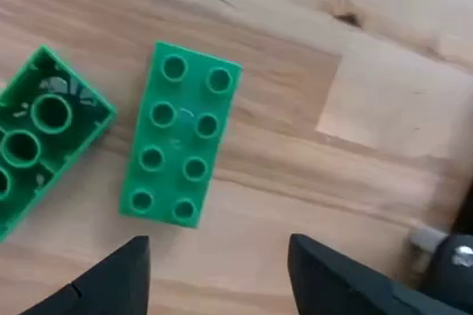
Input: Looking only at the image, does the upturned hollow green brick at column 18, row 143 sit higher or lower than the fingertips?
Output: higher
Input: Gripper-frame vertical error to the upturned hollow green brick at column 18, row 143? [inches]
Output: 0.9 inches up
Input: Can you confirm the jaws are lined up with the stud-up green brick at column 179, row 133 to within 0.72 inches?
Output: no
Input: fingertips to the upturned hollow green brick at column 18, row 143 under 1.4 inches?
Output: no
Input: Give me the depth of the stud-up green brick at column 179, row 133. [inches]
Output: 5.3 inches
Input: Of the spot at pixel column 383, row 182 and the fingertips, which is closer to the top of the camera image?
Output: the spot at pixel column 383, row 182
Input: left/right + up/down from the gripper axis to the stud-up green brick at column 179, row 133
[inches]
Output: 0.5 inches left, then 1.0 inches up
